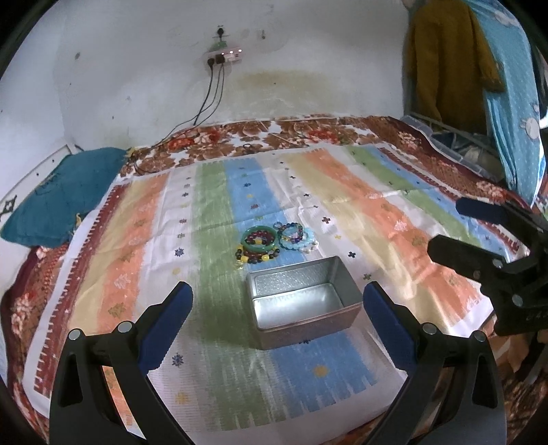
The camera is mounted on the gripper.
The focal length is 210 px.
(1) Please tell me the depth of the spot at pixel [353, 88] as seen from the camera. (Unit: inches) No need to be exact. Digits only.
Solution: 39
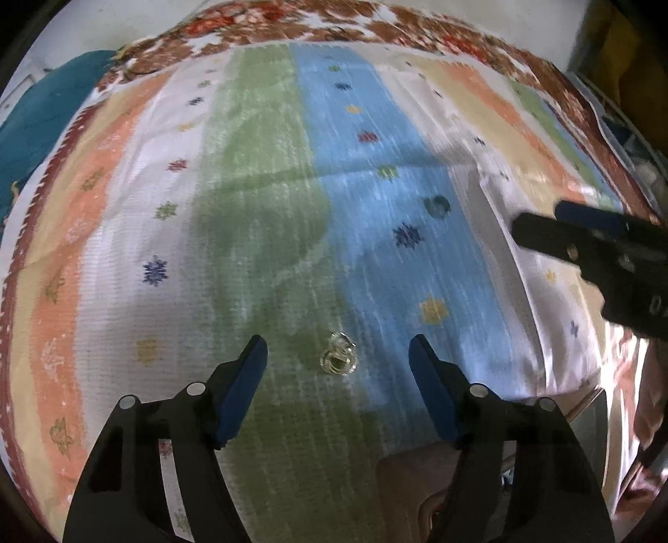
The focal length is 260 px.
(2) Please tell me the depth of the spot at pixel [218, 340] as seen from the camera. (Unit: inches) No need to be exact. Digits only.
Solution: 5
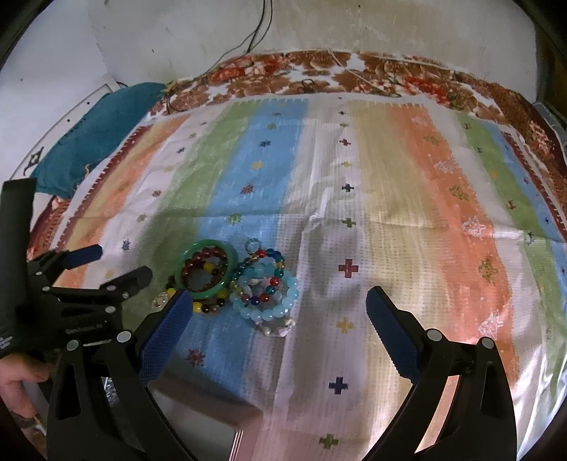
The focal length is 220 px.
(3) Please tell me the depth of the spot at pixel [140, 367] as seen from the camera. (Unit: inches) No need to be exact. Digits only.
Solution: 2
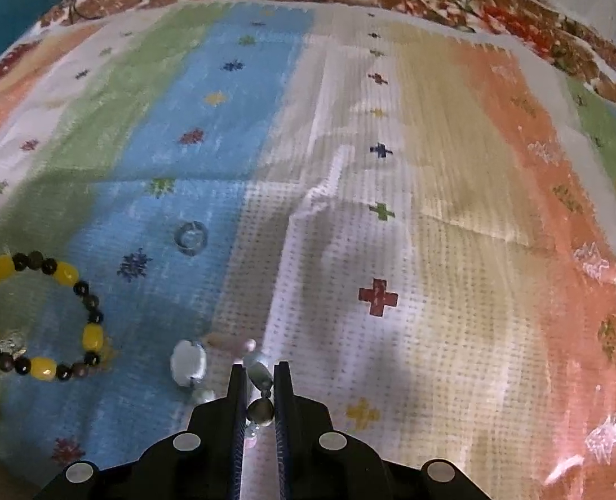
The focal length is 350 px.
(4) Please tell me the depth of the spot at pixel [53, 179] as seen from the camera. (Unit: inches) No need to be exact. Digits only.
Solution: 9
